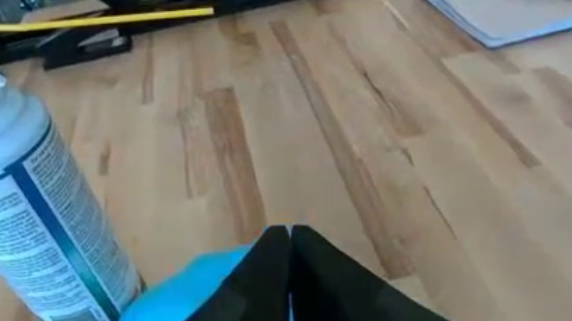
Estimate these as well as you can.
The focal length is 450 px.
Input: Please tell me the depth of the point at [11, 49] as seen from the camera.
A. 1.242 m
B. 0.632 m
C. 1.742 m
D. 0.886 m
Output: B
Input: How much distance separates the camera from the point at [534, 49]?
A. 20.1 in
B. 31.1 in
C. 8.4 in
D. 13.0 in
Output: A
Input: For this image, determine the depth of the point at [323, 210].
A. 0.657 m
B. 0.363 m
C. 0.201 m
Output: B
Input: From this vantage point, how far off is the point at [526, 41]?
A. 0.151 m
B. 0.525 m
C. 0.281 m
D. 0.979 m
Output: B
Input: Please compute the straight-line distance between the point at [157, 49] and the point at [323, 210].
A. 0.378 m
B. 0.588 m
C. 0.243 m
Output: A
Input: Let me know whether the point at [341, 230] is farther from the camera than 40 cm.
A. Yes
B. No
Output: B
